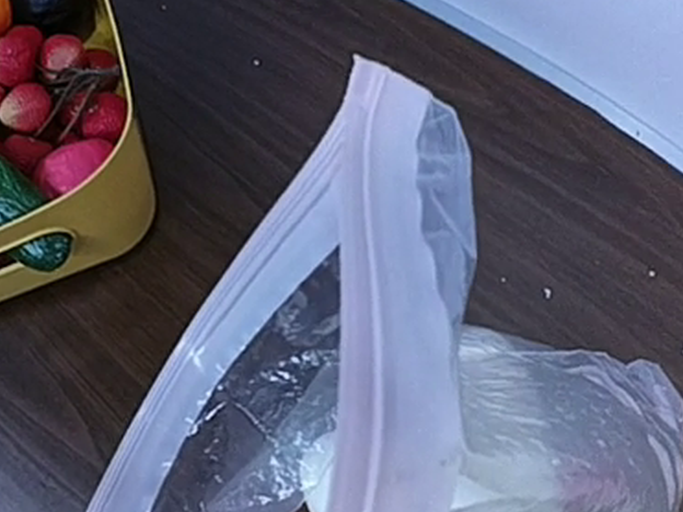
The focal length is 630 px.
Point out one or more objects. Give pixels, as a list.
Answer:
- zipper [394, 345]

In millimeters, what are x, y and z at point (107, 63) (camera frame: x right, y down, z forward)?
(-177, -148, 439)

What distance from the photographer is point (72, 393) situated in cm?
36.8

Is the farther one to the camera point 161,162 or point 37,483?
point 161,162

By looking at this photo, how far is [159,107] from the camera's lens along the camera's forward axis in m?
0.46

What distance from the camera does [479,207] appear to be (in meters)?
0.43

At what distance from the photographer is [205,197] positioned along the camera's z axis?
428 mm

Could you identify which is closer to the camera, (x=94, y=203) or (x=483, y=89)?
(x=94, y=203)

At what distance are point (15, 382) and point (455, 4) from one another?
1.534 ft

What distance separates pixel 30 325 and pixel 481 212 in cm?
32.0

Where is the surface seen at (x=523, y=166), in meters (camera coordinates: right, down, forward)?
(0.135, -0.065, 0.446)

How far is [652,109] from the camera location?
464mm

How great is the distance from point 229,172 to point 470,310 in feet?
0.63

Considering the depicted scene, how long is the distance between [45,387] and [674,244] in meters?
0.46

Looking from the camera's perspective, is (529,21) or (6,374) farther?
(529,21)

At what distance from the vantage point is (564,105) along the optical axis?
1.547 feet

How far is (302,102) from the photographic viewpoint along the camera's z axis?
463 mm

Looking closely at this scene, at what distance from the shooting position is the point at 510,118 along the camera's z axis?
0.46m
